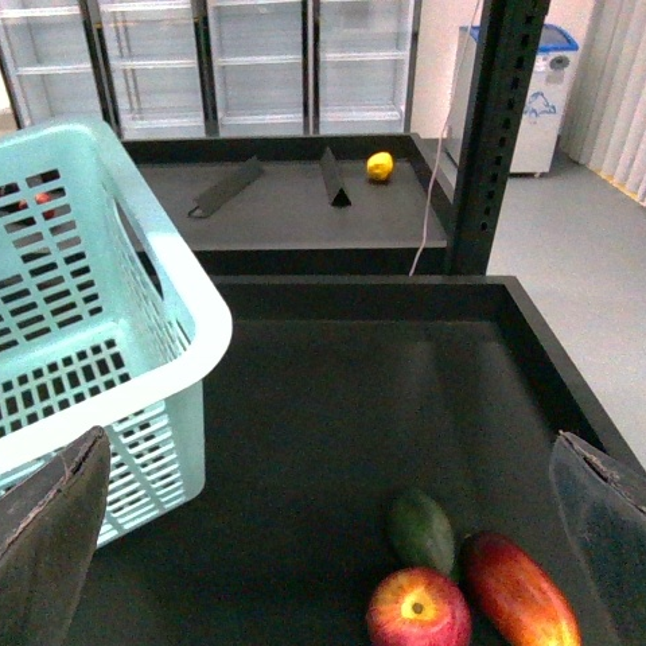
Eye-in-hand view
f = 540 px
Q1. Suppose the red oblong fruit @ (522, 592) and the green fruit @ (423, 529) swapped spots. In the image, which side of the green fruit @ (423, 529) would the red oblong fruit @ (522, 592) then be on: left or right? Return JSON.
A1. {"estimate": "left"}

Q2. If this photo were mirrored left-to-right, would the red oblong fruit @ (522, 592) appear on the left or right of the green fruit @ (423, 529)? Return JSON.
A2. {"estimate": "left"}

